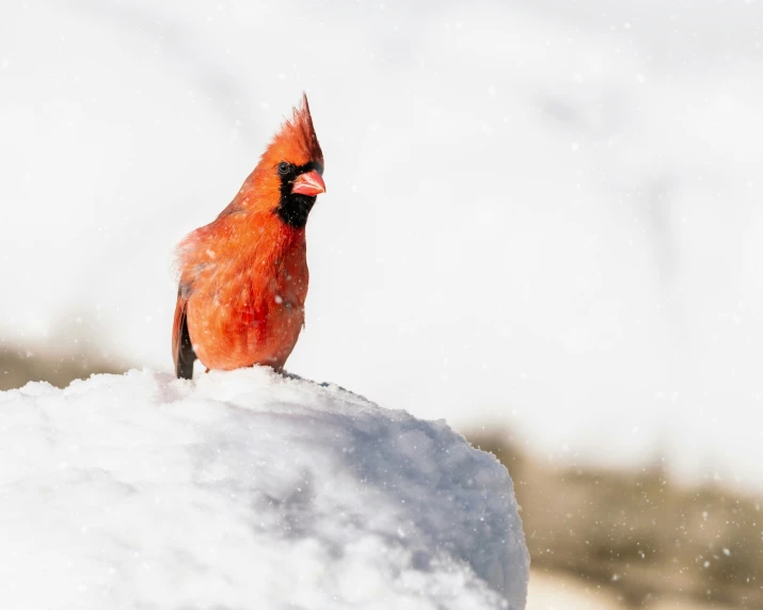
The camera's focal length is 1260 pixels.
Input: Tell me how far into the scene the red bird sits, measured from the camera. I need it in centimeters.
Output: around 61.8 cm
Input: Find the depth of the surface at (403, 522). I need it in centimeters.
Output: around 50.2 cm
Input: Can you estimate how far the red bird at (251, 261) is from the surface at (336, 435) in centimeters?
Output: around 12.4 cm
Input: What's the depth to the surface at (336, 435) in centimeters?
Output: around 53.1 cm
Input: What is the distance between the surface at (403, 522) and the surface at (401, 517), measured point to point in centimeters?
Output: around 0.2 cm
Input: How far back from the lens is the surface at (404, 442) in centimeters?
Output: around 54.3 cm
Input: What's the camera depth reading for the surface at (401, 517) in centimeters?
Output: around 50.3 cm
